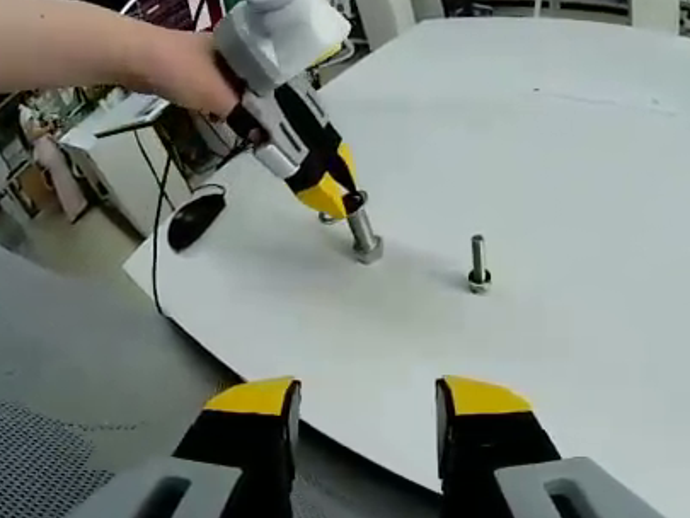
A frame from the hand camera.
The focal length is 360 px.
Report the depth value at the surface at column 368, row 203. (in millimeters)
About 428 millimeters.
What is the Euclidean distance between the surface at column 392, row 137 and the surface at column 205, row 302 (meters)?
About 0.36 meters.
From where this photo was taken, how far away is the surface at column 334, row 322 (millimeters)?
About 327 millimeters.
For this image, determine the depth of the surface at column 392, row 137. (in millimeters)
About 521 millimeters.
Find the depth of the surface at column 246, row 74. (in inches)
About 8 inches.
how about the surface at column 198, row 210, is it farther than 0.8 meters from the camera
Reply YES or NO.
NO.
